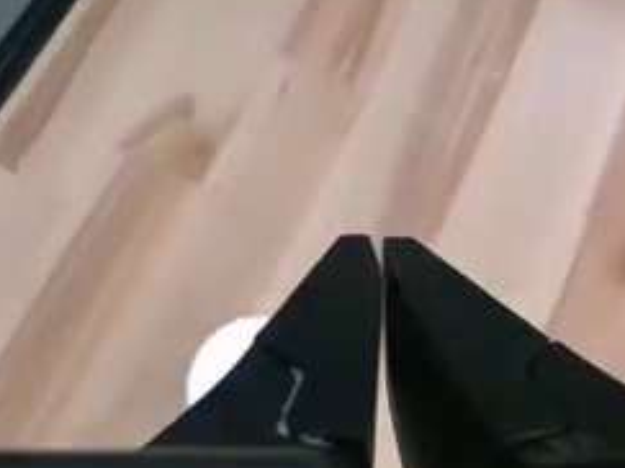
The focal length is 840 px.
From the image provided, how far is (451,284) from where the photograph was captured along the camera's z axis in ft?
0.30

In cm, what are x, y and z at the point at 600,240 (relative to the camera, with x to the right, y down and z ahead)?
(9.9, 0.2, 29.0)

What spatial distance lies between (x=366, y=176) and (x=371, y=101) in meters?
0.03

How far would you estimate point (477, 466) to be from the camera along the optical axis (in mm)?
73

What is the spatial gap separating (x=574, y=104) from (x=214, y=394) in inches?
10.64

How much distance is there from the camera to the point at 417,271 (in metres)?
0.10

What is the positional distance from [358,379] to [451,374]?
0.01 m

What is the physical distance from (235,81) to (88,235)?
0.274 feet

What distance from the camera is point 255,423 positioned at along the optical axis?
6.4 centimetres

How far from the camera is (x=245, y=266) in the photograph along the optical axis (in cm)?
30.6

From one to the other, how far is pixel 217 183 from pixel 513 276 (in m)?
0.11

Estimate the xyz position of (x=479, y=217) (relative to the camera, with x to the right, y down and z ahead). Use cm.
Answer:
(5.9, -0.6, 29.9)

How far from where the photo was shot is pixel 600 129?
30.4 cm

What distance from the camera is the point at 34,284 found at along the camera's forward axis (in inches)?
12.41

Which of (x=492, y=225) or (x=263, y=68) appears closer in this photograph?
(x=492, y=225)

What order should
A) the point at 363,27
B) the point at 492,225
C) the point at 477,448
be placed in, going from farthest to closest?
the point at 363,27 → the point at 492,225 → the point at 477,448

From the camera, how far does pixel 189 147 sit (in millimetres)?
327

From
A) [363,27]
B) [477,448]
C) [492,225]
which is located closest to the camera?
[477,448]

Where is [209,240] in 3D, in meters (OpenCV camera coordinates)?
(-0.038, 0.002, 0.311)

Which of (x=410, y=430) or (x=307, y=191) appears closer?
(x=410, y=430)

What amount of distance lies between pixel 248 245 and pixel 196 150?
4.6 cm

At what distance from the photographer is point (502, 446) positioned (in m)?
0.07
